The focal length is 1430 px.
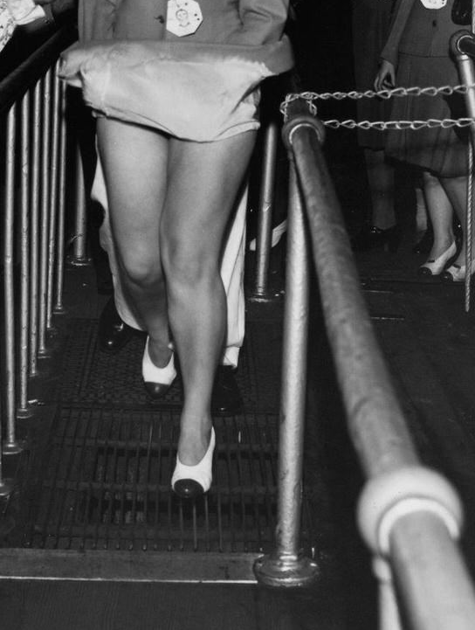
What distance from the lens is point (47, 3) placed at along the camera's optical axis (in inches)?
169

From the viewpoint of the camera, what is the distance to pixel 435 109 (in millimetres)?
6305

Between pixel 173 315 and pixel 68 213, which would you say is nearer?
pixel 173 315

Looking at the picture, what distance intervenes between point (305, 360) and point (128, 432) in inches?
52.1

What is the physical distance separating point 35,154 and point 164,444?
3.53ft

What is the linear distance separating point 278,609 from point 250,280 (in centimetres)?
302

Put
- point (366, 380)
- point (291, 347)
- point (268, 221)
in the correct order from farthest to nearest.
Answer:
point (268, 221) > point (291, 347) > point (366, 380)

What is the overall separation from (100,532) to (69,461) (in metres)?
0.49

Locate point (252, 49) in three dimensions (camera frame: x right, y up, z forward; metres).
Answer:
(0.04, 0.69, 3.70)

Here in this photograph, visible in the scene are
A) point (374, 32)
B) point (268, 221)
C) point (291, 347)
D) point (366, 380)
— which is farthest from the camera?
point (374, 32)

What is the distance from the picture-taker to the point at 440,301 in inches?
236

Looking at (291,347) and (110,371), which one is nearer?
(291,347)

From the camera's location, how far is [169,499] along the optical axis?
4019mm

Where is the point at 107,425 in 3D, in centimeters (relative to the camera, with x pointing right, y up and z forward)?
(-41, -34, 454)

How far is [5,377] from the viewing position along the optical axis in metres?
4.27

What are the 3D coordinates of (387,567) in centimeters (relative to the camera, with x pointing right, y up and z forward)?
(12, -20, 121)

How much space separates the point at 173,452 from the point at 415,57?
2.64 meters

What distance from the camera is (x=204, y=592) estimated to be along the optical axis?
353 centimetres

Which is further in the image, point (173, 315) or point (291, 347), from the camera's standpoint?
point (173, 315)

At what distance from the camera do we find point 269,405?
474 centimetres

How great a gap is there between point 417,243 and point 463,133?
39.2 inches

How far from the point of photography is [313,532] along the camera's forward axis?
12.7 feet

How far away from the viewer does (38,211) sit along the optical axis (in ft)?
16.1
